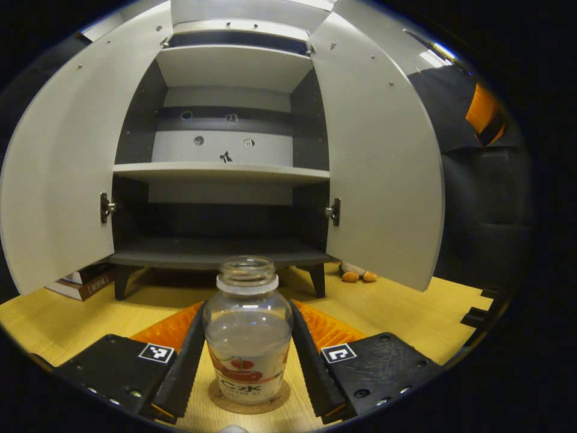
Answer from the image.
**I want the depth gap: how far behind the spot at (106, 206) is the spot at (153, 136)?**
about 0.218 metres

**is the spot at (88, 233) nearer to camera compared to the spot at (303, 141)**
yes

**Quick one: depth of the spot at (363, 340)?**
about 0.076 metres

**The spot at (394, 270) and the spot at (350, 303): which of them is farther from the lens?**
the spot at (350, 303)

